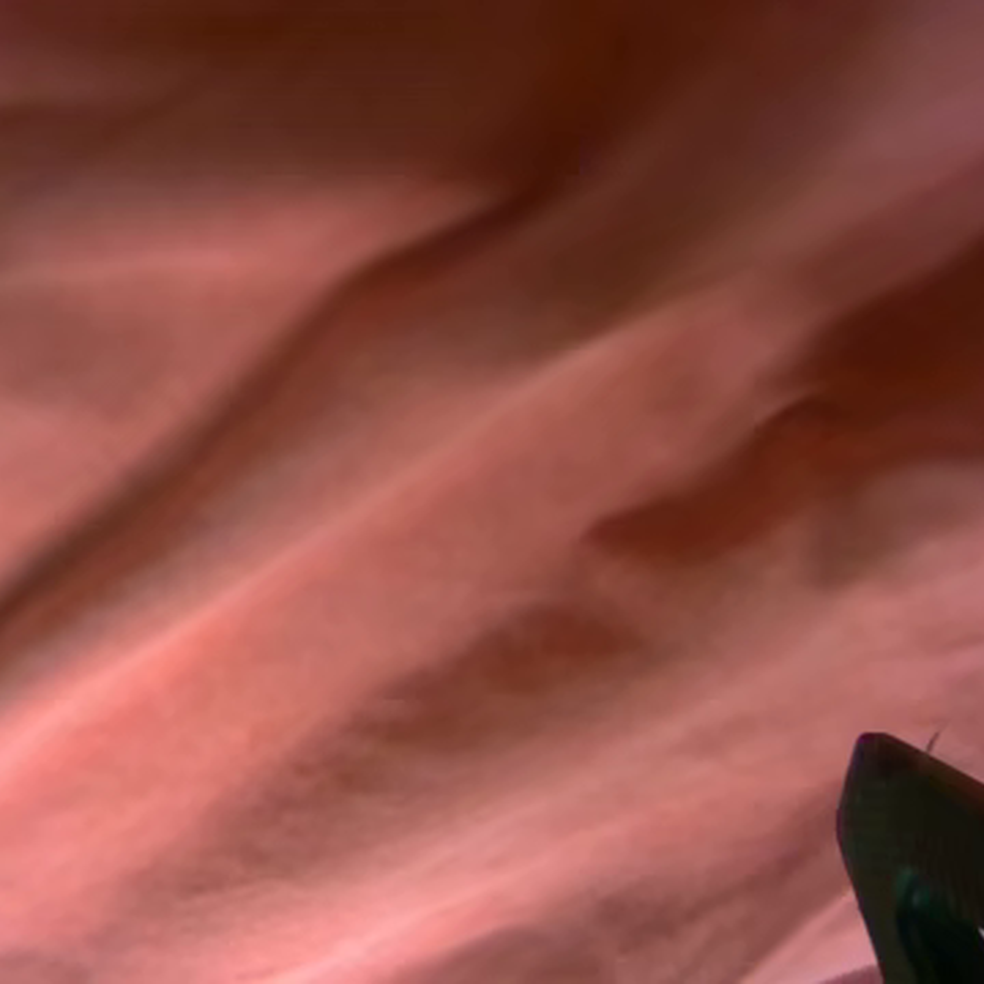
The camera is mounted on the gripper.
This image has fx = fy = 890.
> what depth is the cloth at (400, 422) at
~12.6cm
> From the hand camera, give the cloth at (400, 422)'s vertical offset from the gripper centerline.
up by 2.7cm
